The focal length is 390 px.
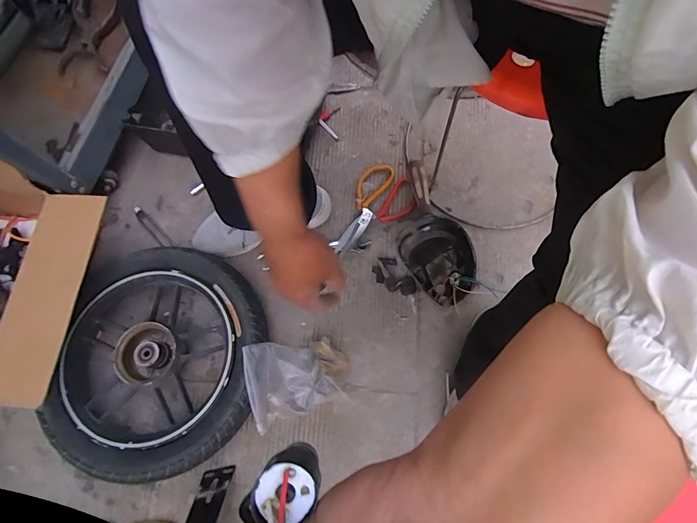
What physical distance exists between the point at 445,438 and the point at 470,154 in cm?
71.2

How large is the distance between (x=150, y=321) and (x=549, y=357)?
636 mm

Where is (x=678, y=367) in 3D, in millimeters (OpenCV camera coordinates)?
(102, 32, 114)

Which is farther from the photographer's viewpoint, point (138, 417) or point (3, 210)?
point (3, 210)

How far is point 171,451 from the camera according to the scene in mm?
582

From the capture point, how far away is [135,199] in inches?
30.55

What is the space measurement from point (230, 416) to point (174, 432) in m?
0.082

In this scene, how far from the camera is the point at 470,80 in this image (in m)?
0.358

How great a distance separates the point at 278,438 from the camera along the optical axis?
0.633 meters

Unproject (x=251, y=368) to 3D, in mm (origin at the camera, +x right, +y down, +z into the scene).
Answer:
(-143, 161, 598)

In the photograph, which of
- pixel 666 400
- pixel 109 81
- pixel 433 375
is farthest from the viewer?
pixel 109 81

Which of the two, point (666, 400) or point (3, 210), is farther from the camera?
point (3, 210)

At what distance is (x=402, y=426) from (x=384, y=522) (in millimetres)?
530

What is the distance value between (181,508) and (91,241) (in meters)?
0.430

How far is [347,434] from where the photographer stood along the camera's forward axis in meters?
0.624

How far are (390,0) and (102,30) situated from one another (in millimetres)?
777

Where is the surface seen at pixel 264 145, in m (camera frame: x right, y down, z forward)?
(-0.064, -0.091, 0.309)

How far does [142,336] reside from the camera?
0.656 meters

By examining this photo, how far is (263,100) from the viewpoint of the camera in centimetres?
28.5

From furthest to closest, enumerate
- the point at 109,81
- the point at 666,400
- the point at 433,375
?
the point at 109,81, the point at 433,375, the point at 666,400

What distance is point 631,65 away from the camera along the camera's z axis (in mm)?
176

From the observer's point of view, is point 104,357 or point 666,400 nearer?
point 666,400

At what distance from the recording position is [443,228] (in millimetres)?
657
